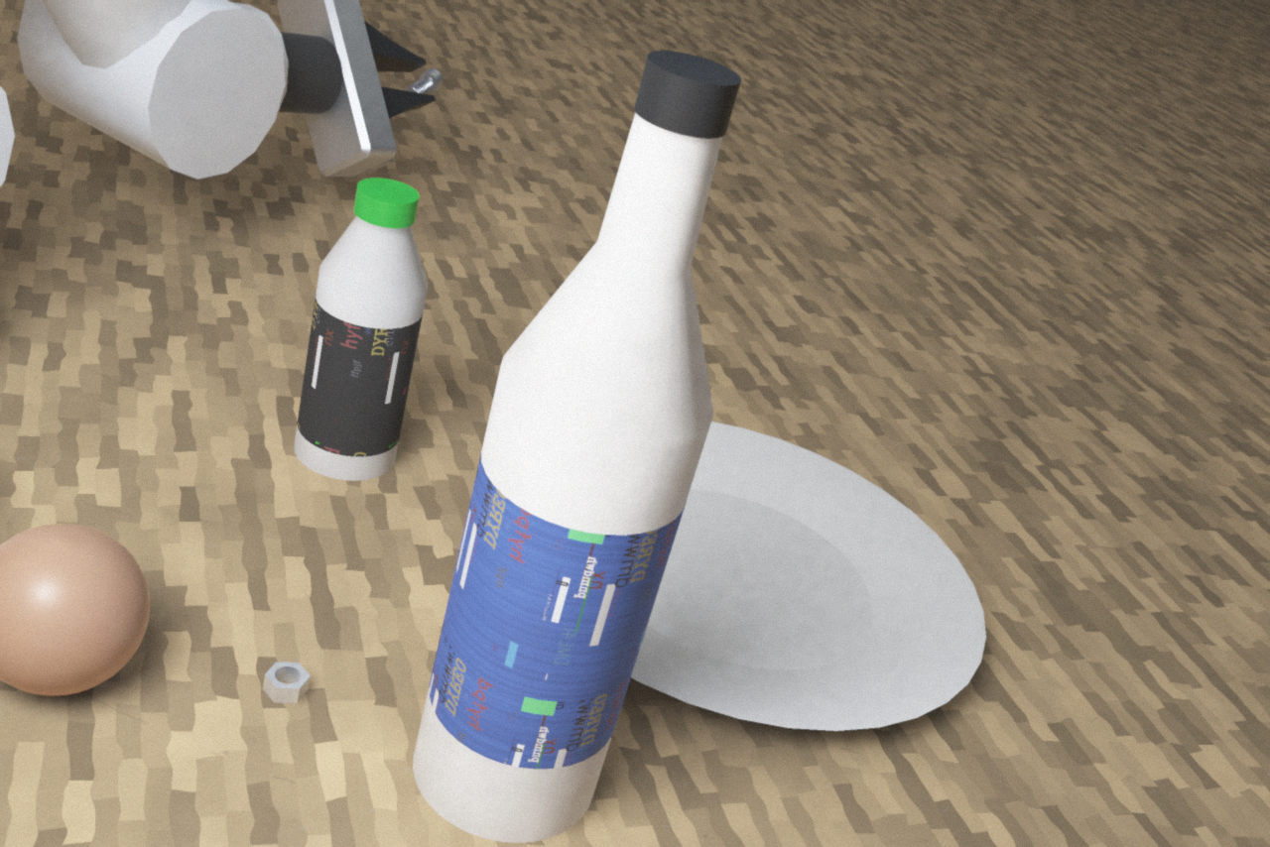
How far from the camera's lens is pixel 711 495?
79.0cm

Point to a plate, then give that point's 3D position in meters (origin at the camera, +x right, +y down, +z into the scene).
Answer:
(807, 596), at (0.091, 0.091, 0.726)

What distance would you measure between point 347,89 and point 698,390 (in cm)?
56.1

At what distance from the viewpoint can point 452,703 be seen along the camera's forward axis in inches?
20.40

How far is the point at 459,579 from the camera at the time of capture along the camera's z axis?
50.5 centimetres

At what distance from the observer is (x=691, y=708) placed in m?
0.632

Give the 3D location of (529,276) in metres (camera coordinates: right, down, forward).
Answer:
(-0.076, -0.107, 0.997)

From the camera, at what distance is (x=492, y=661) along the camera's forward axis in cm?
49.8

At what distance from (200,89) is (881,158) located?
85.6cm

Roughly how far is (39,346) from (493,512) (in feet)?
1.321

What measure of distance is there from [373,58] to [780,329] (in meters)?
0.350

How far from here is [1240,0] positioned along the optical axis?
3487 millimetres

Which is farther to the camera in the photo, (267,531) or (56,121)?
(56,121)

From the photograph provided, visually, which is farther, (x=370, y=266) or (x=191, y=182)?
(x=191, y=182)

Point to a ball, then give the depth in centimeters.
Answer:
(67, 609), 51.0 centimeters

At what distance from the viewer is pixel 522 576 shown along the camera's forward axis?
478 mm

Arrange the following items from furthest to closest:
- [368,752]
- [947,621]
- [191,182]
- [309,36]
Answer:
[191,182]
[309,36]
[947,621]
[368,752]

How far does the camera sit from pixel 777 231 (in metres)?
1.204

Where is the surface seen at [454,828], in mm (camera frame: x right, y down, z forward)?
(-70, 158, 537)
